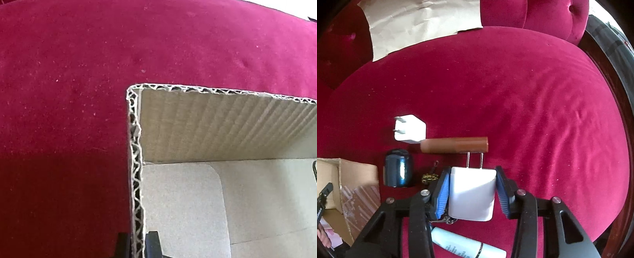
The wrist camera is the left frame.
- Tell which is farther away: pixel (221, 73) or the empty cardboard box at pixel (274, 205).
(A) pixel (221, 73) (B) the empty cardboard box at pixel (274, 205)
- A
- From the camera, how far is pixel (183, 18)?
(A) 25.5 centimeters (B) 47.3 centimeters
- A
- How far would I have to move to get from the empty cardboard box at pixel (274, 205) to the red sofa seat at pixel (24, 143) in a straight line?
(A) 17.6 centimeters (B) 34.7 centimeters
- A
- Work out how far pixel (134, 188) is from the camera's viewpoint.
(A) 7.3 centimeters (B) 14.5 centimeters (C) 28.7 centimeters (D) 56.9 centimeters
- A
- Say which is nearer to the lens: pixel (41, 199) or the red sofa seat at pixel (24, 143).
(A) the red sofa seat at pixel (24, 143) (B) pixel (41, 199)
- B
